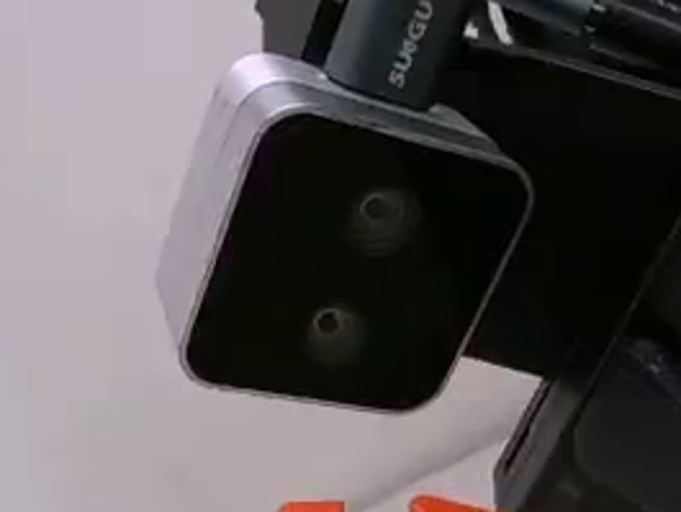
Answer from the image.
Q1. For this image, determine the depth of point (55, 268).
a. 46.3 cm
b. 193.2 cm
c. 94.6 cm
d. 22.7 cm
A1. c.

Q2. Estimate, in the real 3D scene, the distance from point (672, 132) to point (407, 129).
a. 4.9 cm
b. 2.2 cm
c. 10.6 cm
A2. a.

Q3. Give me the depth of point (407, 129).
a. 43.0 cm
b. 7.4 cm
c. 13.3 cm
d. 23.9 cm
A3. c.

